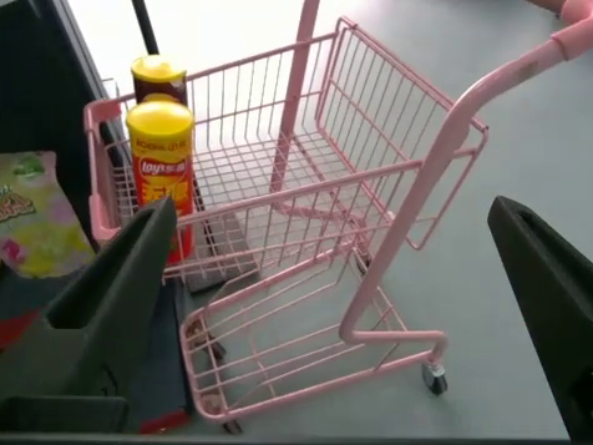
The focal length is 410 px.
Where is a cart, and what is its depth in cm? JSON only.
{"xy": [309, 311], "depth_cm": 118.7}
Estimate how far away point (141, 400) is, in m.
0.913
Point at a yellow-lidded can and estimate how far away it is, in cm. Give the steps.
Pixel: (160, 79)
Opposite edges: (133, 80), (185, 80)
Apparent span = 185 - 133 = 52 px
True span ≈ 6.1 cm
Distance = focal length * true span / apparent span = 410 * 6.1 / 52 = 48.1 cm
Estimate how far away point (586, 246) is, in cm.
137.9
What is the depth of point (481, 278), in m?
1.262
